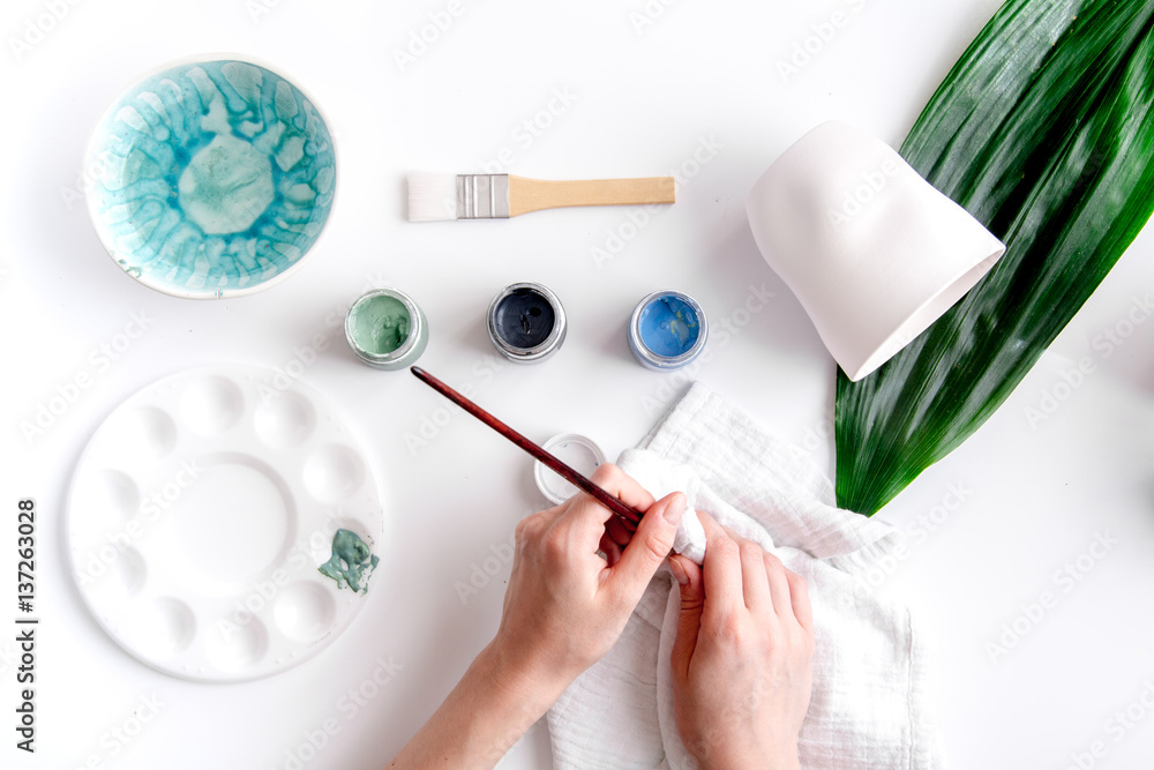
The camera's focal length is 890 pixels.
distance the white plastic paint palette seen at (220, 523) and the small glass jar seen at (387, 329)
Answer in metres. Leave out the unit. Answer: 0.143
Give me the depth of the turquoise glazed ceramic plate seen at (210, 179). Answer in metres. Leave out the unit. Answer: 0.490
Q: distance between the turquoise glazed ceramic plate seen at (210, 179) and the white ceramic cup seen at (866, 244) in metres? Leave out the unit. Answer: 0.349
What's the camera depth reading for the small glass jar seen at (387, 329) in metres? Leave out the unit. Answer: 0.486
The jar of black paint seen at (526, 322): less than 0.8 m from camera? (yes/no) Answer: yes
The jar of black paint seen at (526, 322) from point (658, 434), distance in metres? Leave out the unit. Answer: 0.095
